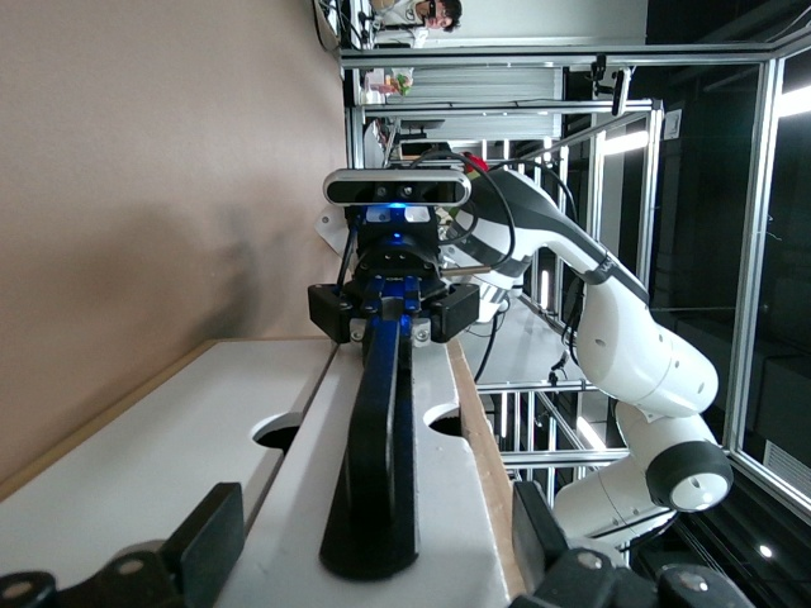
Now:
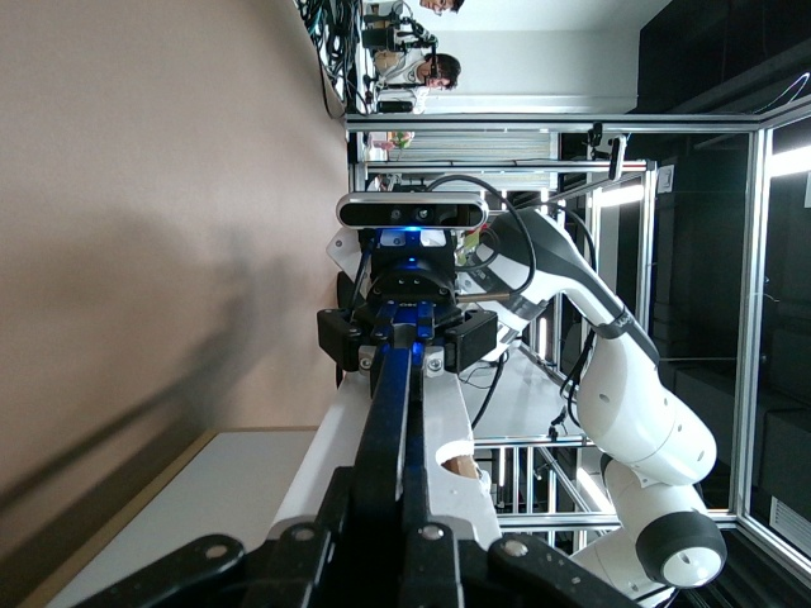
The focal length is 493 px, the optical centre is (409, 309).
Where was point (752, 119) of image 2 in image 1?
[763, 48]
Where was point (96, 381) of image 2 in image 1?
[95, 270]
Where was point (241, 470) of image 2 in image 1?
[241, 369]
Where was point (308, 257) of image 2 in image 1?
[305, 192]
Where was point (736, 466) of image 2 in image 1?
[731, 409]
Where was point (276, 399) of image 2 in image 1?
[277, 326]
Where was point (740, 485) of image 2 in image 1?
[735, 424]
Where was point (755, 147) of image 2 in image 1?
[765, 80]
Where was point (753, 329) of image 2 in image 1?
[753, 269]
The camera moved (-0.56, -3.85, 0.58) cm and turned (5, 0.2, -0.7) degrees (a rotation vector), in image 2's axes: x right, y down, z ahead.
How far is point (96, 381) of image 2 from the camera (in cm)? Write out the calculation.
Match in image 1: (95, 270)
Lens distortion: small
With the camera's turn undone = (95, 270) rotated by (-5, -0.2, 0.7) degrees = (94, 309)
Shift in y = 309 - 381 = -72 px
Pixels from centre = 309 - 309 = 0 px
Depth = (focal length × move down - pixels from centre × move ahead) / shift = (493 × (-3.85) - 0 × 0.58) / (-72) = (-1898.05 - 0) / (-72) = -1898.05 / (-72) = 26.4 cm
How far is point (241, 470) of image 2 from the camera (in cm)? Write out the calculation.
Match in image 1: (241, 369)
Lens distortion: small
With the camera's turn undone = (241, 369) rotated by (-5, -0.2, 0.7) degrees = (236, 411)
Shift in y = 411 - 470 = -59 px
Pixels from centre = 411 - 309 = 102 px
Depth = (focal length × move down - pixels from centre × move ahead) / shift = (493 × (-3.85) - 102 × 0.58) / (-59) = (-1898.05 - 59.16) / (-59) = -1957.21 / (-59) = 33.2 cm
